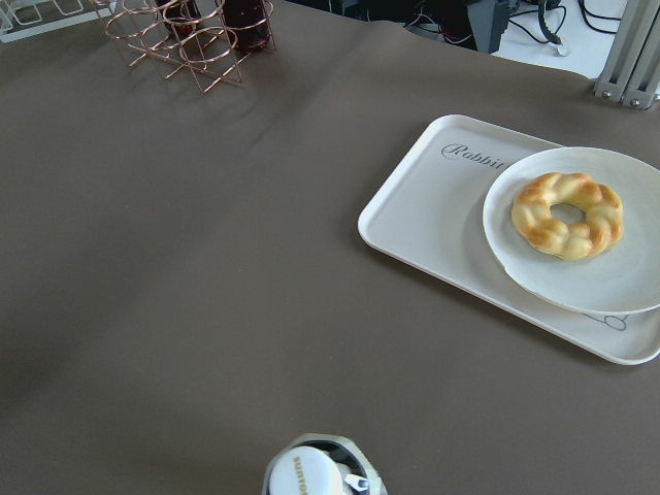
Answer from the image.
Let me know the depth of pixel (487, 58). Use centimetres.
66.9 cm
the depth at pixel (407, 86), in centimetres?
66.2 cm
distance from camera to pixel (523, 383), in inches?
16.4 in
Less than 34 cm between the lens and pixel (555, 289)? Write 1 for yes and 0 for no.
0
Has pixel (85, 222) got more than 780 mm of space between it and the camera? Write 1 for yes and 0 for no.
0
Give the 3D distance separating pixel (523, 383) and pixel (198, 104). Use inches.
22.7 in
